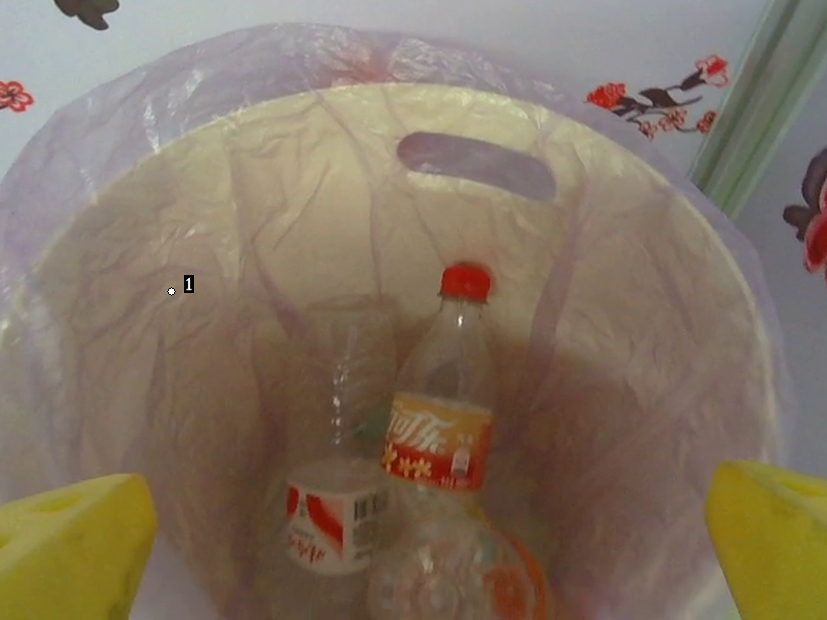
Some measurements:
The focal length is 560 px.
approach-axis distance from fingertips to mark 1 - 18.1 centimetres.
